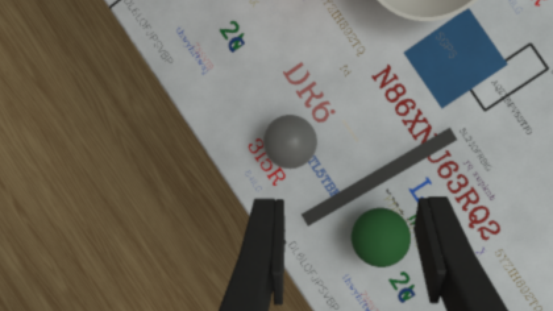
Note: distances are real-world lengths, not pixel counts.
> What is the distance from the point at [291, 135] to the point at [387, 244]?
10.0cm
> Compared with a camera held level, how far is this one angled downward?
79°
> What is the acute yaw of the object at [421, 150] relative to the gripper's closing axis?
31°
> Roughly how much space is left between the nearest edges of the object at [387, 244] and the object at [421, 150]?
1.5cm
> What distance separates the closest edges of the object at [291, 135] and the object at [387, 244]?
5.4cm
